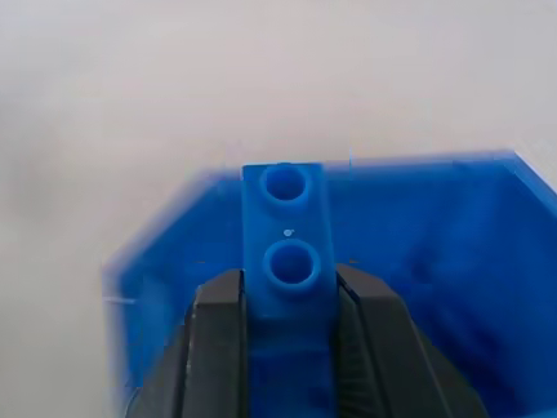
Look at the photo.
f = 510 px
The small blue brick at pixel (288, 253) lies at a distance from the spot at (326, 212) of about 1.2 centimeters.
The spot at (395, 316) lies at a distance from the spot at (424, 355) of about 0.8 centimeters.
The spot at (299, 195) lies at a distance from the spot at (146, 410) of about 4.7 centimeters.
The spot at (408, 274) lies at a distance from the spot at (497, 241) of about 4.1 centimeters.
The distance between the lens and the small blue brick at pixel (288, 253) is 8.9 centimeters.
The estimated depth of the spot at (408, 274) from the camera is 23.5 centimeters.
